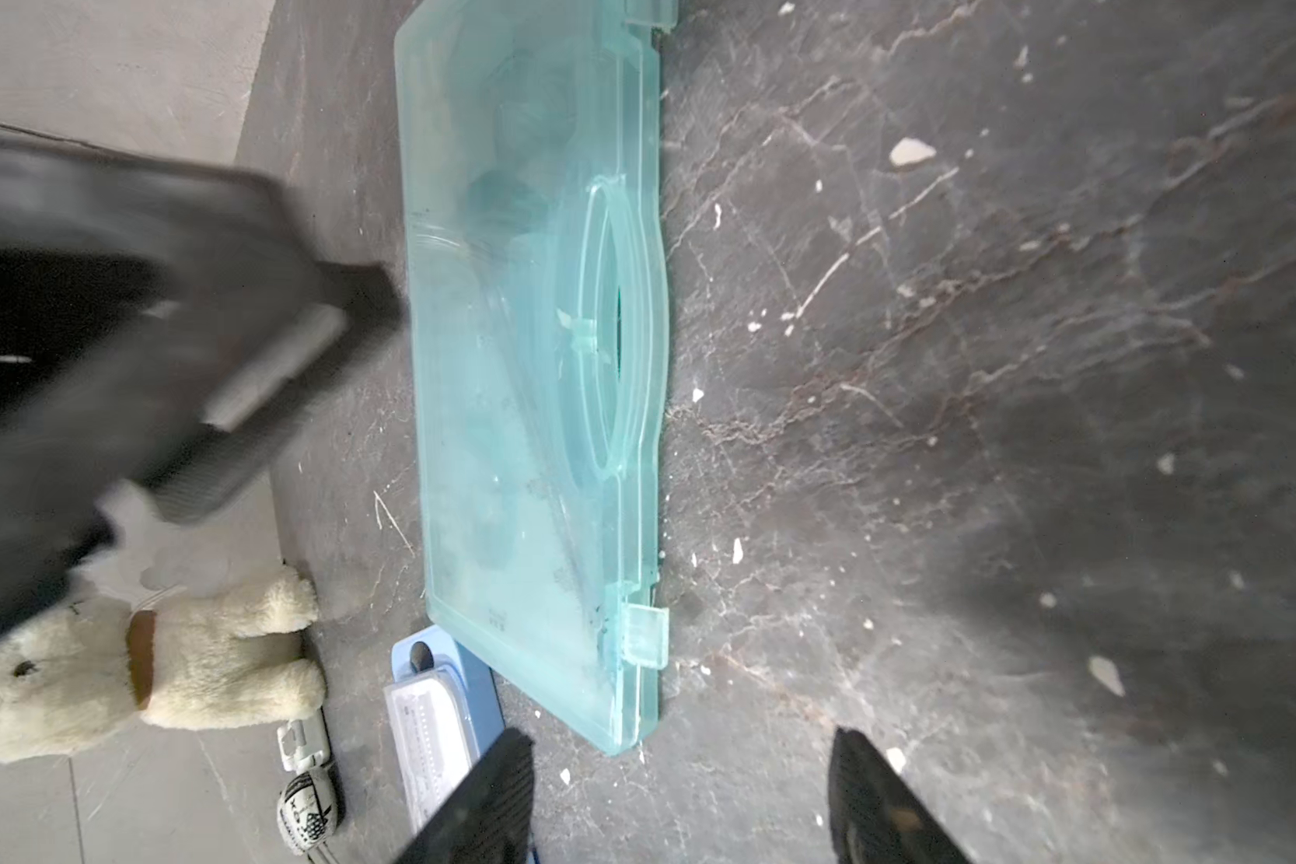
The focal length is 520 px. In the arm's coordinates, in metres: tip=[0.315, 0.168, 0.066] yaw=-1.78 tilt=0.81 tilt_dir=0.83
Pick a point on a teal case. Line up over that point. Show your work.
Teal case: pixel (525, 69)
Going straight down, the gripper lands at: (839, 646)
Error right in the image ~ -0.119 m
Error up in the image ~ 0.172 m
Image right, in the arm's axes = (cos(yaw), sin(yaw)) = (cos(-1.78), sin(-1.78)) = (-0.208, -0.978)
Image up, in the arm's axes = (-sin(yaw), cos(yaw)) = (0.978, -0.208)
Move = error right * image right + error up * image up = -0.119 * (-0.208, -0.978) + 0.172 * (0.978, -0.208) = (0.193, 0.081) m
New position = tip + move = (0.315, 0.168) + (0.193, 0.081) = (0.508, 0.249) m
Length of the move = sqrt(0.193**2 + 0.081**2) = 0.209 m
Lined up to begin with (within 0.02 m)? 0.209 >= 0.02, so no
